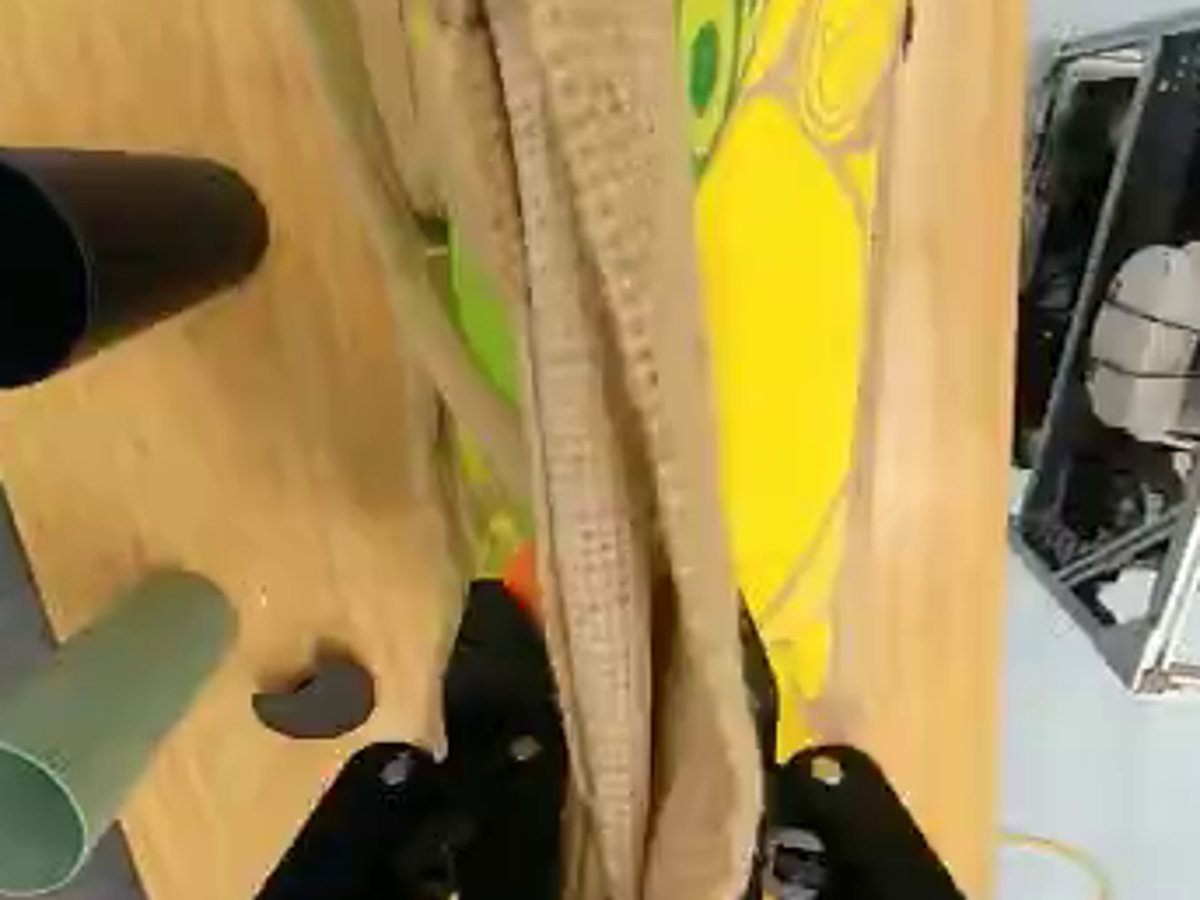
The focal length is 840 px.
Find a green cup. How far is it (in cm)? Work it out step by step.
Position in the image: (57, 747)
Edge pixels: (33, 673), (129, 798)
Apparent size = sqrt((129 - 33)^2 + (798 - 673)^2) = 158 px
Real size: about 7.7 cm
Distance = focal length * real size / apparent size = 840 * 7.7 / 158 = 40.9 cm
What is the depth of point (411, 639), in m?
0.536
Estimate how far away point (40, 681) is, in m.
0.410
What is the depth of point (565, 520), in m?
0.083
